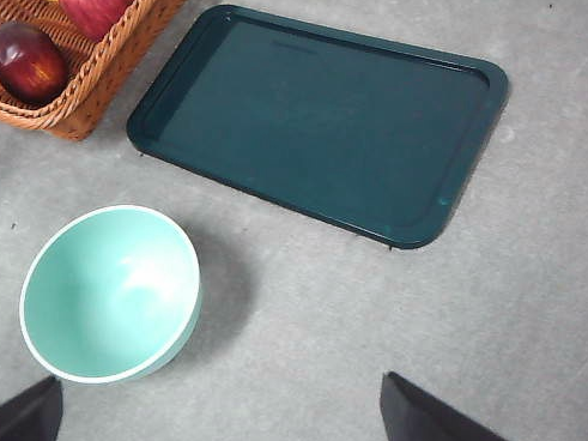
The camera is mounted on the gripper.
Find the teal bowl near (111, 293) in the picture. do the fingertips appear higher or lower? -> lower
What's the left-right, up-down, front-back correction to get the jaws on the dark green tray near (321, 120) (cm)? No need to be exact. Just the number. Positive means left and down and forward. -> -8, -2, 33
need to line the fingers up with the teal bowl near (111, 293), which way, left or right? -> left
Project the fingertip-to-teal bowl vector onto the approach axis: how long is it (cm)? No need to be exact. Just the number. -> 26
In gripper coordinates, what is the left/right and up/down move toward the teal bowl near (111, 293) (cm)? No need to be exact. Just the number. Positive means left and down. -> 8, 9
